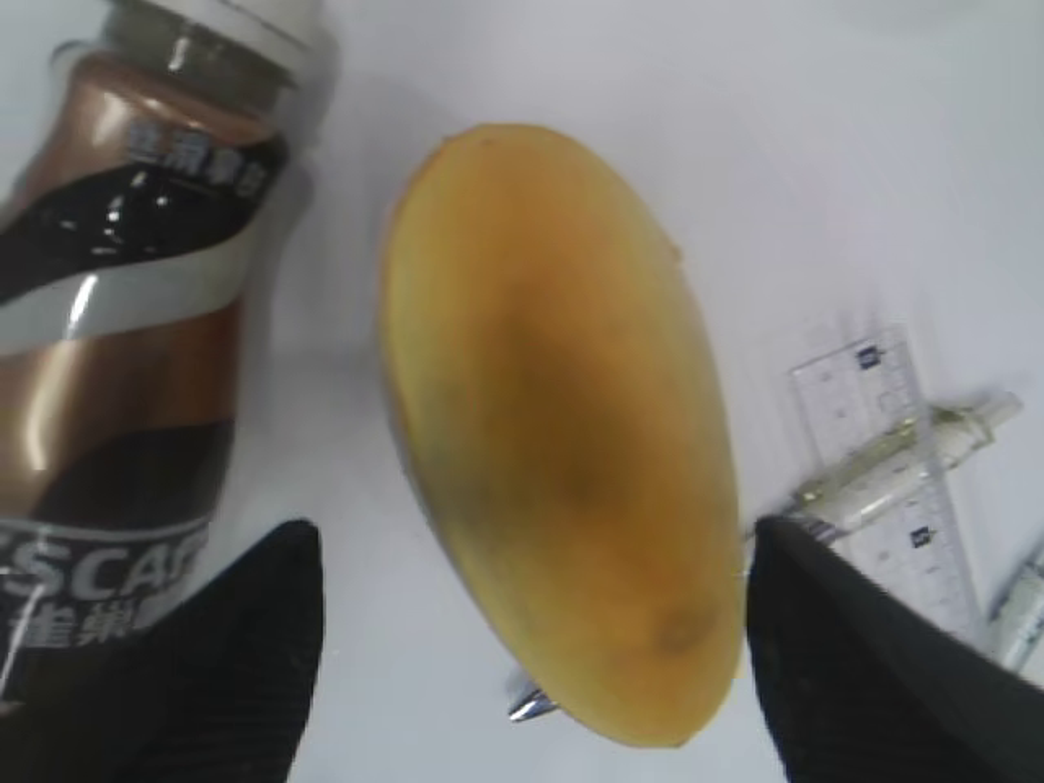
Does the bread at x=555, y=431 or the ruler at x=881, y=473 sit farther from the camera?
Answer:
ruler
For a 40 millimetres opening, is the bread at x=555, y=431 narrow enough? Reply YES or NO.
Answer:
NO
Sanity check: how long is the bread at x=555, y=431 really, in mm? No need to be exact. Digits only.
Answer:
111
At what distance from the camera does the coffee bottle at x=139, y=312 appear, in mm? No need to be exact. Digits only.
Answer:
125
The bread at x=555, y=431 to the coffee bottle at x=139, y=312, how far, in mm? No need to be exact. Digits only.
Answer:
67
